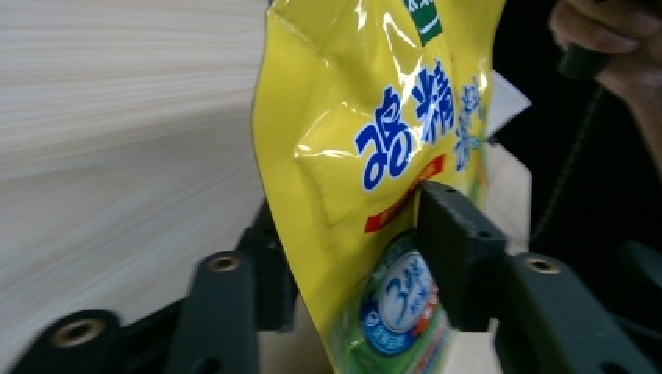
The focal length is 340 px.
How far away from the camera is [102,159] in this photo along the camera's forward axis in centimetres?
16.9

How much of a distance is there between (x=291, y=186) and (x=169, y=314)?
34 mm

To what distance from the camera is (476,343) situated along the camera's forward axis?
218 mm

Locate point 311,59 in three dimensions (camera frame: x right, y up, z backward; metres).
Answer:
(-0.004, 0.026, -0.068)

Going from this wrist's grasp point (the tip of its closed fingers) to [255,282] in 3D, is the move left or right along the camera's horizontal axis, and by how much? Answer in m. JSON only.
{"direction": "left", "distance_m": 0.025}

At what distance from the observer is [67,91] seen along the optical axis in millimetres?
185

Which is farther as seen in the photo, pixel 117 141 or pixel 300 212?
pixel 117 141

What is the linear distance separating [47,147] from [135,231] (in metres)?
0.060

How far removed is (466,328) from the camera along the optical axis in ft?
0.256

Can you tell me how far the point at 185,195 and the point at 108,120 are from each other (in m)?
0.062

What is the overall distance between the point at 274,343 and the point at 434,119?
120 mm

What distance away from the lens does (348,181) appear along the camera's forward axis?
0.078 meters

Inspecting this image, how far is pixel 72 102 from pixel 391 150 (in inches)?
7.36

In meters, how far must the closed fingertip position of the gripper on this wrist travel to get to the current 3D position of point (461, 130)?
0.051

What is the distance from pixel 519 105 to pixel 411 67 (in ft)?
1.201

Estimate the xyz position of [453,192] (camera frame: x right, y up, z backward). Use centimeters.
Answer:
(3.5, -0.2, -9.5)

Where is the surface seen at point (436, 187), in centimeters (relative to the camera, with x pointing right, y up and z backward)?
(3.1, 0.0, -9.7)

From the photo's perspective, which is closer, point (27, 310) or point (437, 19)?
point (437, 19)

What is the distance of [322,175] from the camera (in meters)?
0.074

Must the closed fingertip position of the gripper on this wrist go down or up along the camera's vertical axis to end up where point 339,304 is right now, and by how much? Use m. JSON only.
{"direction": "down", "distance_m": 0.024}

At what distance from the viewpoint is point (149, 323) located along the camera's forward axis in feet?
0.203

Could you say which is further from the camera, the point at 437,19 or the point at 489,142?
the point at 489,142

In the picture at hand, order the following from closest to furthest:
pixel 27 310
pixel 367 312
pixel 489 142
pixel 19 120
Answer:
pixel 367 312, pixel 27 310, pixel 19 120, pixel 489 142

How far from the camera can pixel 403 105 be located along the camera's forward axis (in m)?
0.087

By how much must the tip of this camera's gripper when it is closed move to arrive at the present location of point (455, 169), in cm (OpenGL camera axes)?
(3.8, 1.3, -1.9)

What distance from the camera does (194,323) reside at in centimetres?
5.2

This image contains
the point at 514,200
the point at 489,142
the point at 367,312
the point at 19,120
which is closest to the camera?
the point at 367,312
